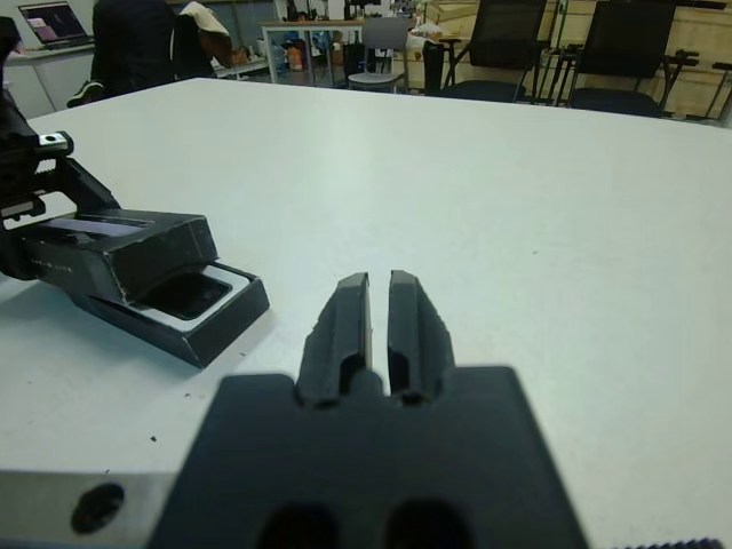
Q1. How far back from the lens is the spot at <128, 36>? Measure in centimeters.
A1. 140.5

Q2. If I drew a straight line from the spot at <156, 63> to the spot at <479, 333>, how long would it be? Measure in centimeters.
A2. 206.2

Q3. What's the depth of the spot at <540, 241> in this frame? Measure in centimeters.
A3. 23.7

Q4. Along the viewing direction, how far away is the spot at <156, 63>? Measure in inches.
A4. 61.1

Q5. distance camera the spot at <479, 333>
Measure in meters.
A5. 0.176

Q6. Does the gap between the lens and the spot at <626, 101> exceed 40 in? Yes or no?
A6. Yes

